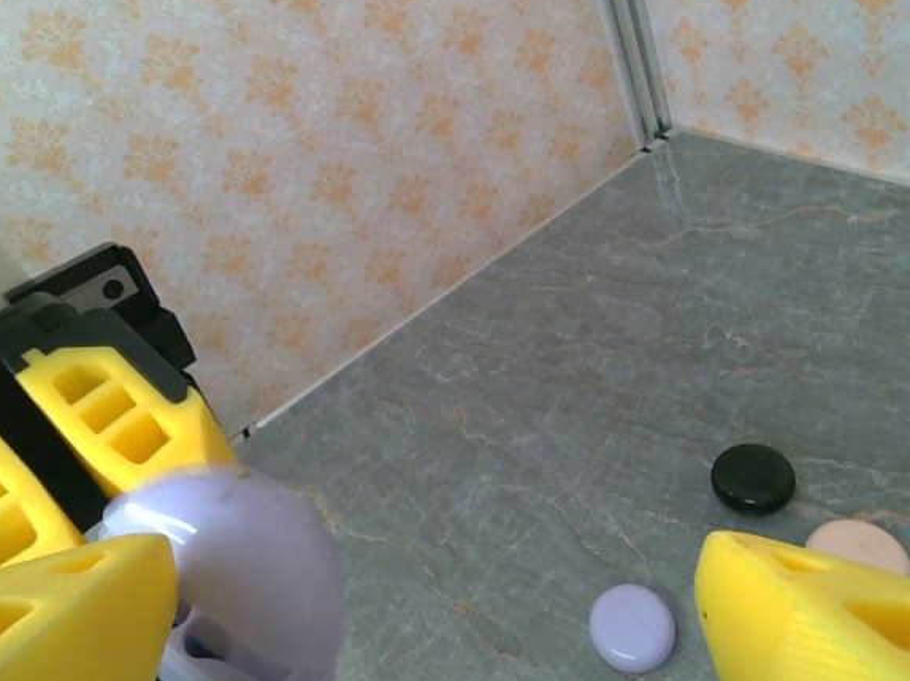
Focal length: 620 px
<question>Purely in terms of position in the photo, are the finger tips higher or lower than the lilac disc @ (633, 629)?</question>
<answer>Higher.</answer>
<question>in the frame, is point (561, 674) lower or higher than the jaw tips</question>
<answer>Lower.</answer>
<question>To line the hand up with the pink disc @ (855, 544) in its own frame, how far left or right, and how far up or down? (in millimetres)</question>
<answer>Right by 233 mm / down by 184 mm.</answer>
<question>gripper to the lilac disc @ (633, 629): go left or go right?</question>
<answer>Right.</answer>
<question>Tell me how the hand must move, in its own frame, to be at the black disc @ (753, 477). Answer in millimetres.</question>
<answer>Right by 203 mm / down by 185 mm / forward by 243 mm.</answer>
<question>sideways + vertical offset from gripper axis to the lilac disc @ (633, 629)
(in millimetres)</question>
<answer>Right by 116 mm / down by 244 mm.</answer>
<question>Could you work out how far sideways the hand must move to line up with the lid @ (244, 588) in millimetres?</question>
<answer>Left by 31 mm.</answer>
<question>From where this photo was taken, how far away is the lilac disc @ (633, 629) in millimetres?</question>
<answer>360 mm.</answer>
